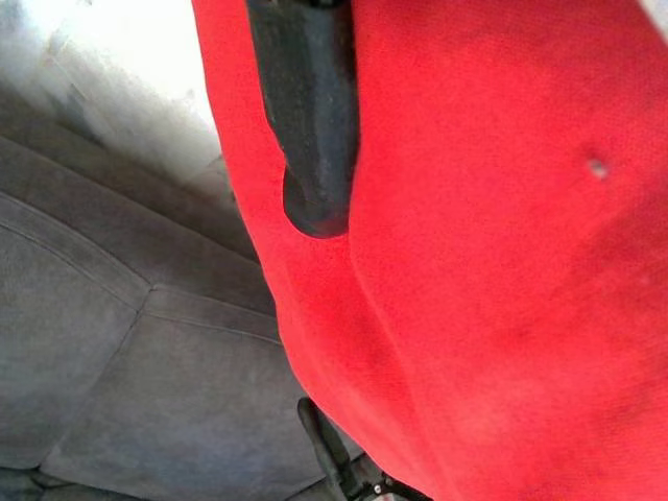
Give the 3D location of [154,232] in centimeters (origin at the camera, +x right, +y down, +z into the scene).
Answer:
(-27.6, -2.4, 61.8)

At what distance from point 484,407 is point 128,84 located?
2.814 feet

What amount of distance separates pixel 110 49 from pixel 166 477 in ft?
2.539

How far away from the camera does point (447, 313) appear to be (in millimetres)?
64

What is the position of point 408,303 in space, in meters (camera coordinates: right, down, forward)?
(0.012, 0.009, 0.067)

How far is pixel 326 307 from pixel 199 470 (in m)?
0.771

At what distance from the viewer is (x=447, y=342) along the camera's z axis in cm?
6.6

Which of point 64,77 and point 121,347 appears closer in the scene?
point 121,347

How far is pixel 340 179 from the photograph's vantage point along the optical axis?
2.60 inches

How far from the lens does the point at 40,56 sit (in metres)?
0.707

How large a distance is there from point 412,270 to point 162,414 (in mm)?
678

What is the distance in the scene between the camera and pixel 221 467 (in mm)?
724

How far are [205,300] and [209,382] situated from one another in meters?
0.124

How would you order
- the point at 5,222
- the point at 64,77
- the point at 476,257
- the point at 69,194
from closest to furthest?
1. the point at 476,257
2. the point at 5,222
3. the point at 69,194
4. the point at 64,77

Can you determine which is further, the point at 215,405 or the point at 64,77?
the point at 64,77

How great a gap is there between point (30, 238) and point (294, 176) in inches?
22.34

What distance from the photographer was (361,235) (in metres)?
0.068

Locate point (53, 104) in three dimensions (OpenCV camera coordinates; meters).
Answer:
(-0.526, -0.266, 0.751)

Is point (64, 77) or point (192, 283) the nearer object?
point (192, 283)

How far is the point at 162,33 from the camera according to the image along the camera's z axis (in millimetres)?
704

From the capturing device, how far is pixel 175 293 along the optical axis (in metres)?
0.587

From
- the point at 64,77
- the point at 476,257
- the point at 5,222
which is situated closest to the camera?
the point at 476,257

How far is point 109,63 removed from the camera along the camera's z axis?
0.723 meters
